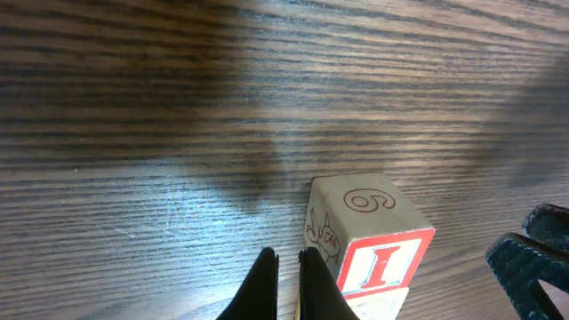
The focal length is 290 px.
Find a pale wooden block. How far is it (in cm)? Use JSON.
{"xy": [370, 232], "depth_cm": 8.2}
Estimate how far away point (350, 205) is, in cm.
9.2
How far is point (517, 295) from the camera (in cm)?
10.2
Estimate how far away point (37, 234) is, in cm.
8.8
